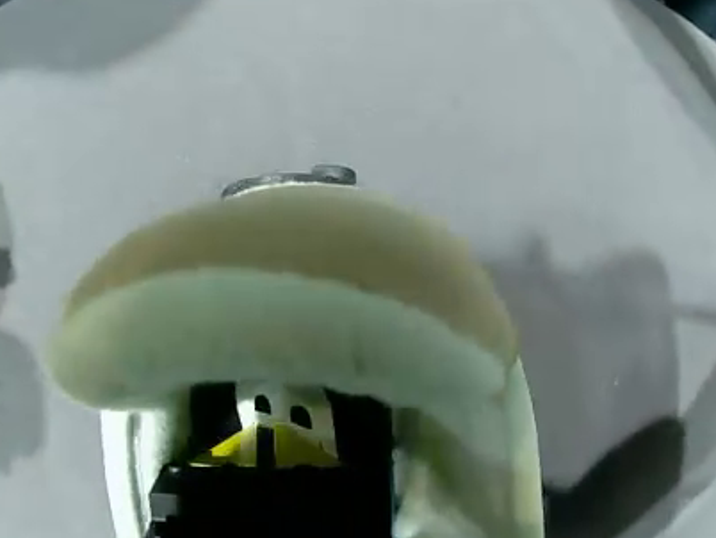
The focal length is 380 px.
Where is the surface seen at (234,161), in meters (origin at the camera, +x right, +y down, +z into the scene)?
(-0.050, -0.046, 0.147)

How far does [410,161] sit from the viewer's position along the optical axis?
0.494 ft

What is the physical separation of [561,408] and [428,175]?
11.5cm

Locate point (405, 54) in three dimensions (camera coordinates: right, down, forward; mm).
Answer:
(27, -102, 159)

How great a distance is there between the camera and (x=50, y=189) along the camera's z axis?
14.1cm

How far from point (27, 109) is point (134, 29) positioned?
83 millimetres

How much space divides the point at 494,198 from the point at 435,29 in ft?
0.306

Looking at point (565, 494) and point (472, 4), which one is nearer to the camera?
point (565, 494)

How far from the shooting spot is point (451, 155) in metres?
0.152

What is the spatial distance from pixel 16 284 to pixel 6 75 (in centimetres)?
16.5

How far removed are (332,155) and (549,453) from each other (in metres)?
0.159

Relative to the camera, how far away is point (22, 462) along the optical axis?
119mm

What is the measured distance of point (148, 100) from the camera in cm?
15.0

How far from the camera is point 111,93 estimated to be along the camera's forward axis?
15.0 centimetres

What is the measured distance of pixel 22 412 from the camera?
0.405 ft

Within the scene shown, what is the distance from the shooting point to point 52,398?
0.127 m

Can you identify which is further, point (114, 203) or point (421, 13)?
point (421, 13)

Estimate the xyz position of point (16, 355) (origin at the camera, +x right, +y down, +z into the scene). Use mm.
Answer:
(-168, 42, 128)

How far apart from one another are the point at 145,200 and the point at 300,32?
11.0 centimetres

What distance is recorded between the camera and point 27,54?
0.153 metres
